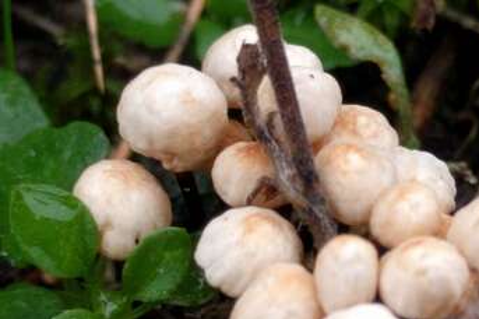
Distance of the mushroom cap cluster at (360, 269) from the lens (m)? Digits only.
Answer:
0.114
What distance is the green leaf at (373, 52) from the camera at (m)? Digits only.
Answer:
0.154
